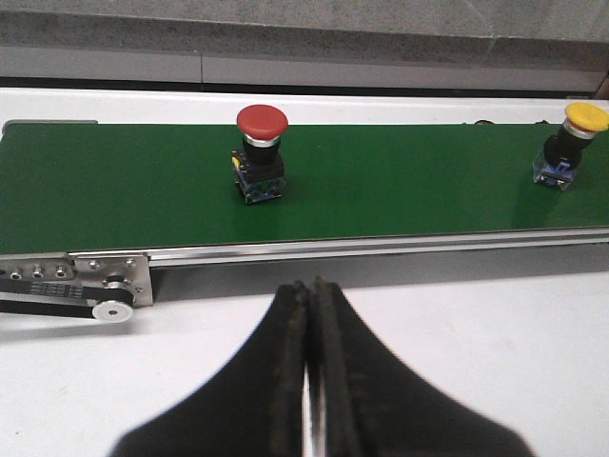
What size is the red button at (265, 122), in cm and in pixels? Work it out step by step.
Actual size ≈ 3.7 cm
Edge pixels: (237, 122), (287, 122)
Apparent size = 287 − 237 = 50 px
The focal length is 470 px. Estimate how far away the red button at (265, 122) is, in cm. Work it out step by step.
Depth = focal length × actual size / apparent size = 470 × 3.7 / 50 = 34.8 cm
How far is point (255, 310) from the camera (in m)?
0.397
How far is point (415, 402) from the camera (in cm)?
6.7
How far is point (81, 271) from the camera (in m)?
0.340
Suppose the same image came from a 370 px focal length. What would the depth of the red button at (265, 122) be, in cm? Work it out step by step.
Depth = focal length × actual size / apparent size = 370 × 3.7 / 50 = 27.4 cm
